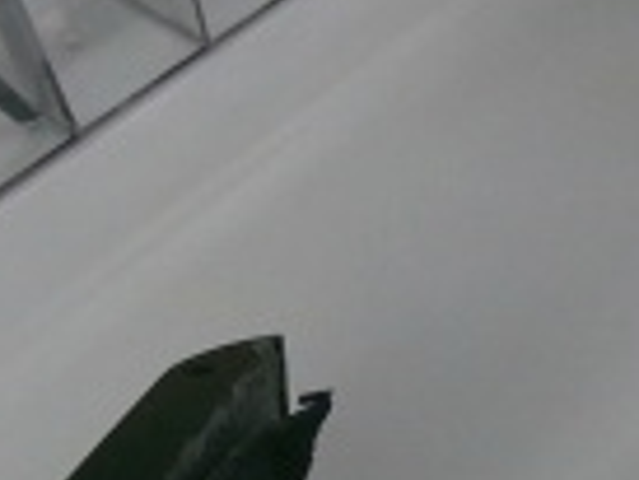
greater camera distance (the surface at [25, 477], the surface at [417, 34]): the surface at [417, 34]
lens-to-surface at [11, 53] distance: 9.1 inches
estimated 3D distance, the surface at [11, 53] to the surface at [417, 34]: 3.8 inches
